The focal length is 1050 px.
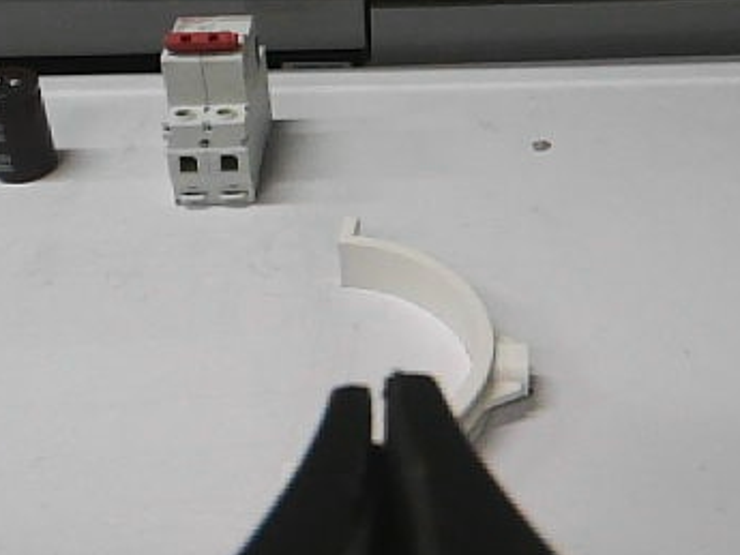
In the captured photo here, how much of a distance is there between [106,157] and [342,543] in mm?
443

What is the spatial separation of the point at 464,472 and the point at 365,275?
312mm

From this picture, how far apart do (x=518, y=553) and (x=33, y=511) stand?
27.8 centimetres

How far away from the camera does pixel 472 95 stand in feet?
1.75

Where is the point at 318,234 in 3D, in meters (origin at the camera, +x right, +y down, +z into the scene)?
(-0.021, -0.018, 0.440)

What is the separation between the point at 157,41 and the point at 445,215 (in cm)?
21.4

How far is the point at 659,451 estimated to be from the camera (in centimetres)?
33.5

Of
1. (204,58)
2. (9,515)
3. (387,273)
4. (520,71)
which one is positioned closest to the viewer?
(9,515)

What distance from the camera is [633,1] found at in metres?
0.54

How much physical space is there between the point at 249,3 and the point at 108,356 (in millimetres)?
240

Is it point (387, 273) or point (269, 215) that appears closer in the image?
point (387, 273)

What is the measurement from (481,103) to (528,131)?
0.04 m

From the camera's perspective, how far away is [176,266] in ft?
1.40

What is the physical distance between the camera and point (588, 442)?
339mm

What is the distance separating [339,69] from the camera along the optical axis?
0.56 meters

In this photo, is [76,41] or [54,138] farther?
[76,41]

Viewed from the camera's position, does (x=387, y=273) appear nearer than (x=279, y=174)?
Yes

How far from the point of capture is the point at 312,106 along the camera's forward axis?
53.3cm

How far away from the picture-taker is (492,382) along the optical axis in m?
0.34

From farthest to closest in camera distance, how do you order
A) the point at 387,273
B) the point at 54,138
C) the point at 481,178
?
the point at 54,138, the point at 481,178, the point at 387,273

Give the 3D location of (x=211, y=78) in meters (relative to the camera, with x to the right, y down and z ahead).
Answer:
(-0.067, -0.084, 0.439)

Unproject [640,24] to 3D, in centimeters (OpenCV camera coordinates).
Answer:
(14.2, -13.3, 54.6)

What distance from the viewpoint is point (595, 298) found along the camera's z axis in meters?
0.40
